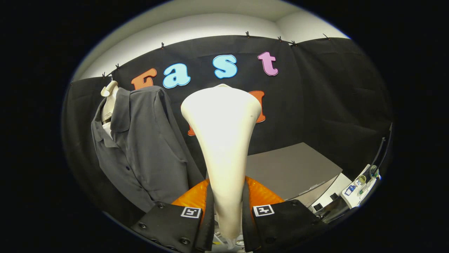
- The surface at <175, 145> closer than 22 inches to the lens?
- yes
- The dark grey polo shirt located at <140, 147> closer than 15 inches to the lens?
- yes
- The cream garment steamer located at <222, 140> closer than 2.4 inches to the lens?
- no
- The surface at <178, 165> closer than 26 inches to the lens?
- yes
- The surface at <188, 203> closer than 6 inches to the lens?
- yes
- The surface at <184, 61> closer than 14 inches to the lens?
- no
